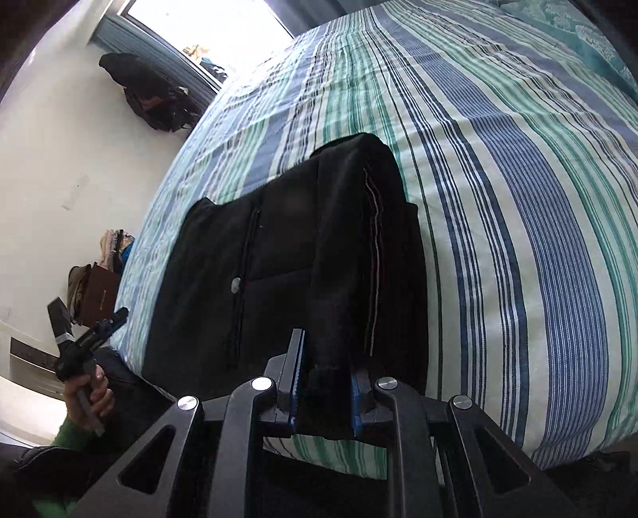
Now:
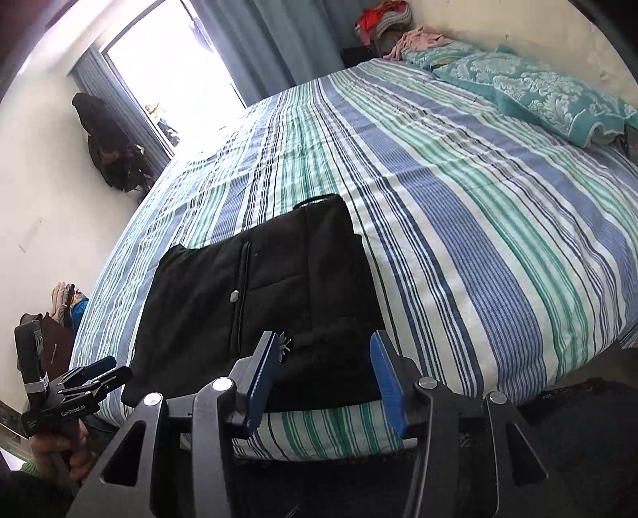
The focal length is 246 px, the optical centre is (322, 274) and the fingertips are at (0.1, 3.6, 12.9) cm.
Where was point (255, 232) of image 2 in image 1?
[266, 195]
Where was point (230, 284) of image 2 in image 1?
[234, 264]
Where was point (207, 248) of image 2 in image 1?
[228, 206]
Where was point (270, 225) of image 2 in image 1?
[282, 186]
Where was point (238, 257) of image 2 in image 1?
[245, 227]
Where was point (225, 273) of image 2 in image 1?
[233, 248]
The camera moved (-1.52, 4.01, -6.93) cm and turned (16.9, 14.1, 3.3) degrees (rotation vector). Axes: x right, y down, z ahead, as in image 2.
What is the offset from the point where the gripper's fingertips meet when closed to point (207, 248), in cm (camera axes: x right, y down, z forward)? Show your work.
Match in image 1: (228, 206)
Lens distortion: small
With the camera's turn undone = (228, 206) rotated by (-16.9, -14.1, -3.3) degrees = (152, 284)
Disparity in x = 152 − 207 = -55 px
Pixels from centre = 152 − 322 = -170 px
Depth = (focal length × move right − pixels from centre × move ahead) / disparity = (246 × (-1.52) − (-170) × (-6.93)) / (-55) = (-373.92 − 1178.1) / (-55) = -1552.02 / (-55) = 28.2 cm
Right of the camera ≈ -14.3 cm
Down from the camera ≈ -3.2 cm
From the fingertips = (right, down, depth) − fingertips = (-14.3, -3.2, 28.2) − (0.1, 3.6, 12.9) = (-14.4, -6.8, 15.3) cm
Between the fingers? no
